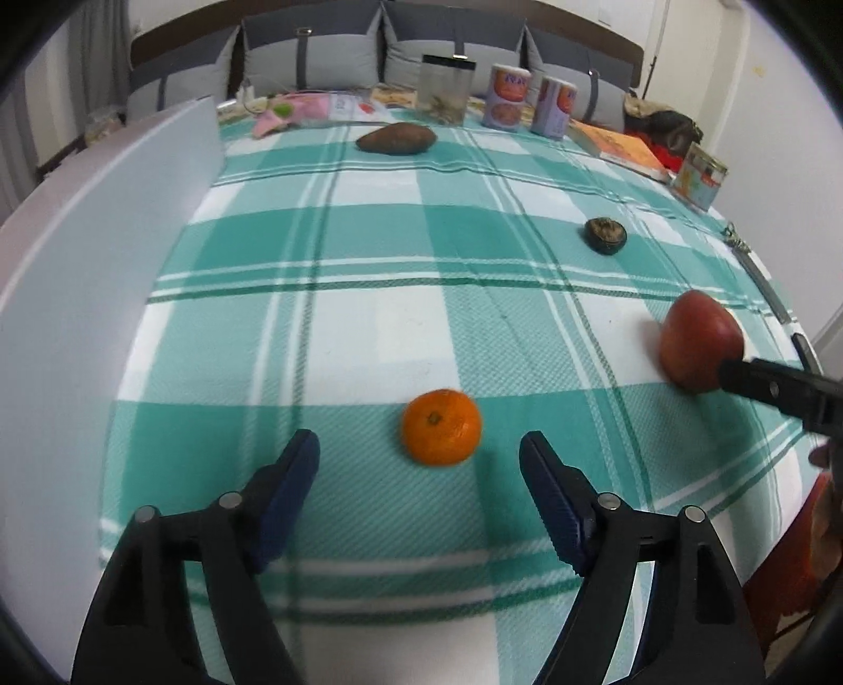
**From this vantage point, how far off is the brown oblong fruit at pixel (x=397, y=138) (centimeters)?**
Close to 30.5 cm.

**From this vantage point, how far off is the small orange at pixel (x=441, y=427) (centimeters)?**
Close to 12.1 cm.

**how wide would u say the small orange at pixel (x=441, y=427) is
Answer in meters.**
Around 0.033 m across.

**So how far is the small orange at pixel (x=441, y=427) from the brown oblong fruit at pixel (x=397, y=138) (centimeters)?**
That's roughly 32.2 cm.

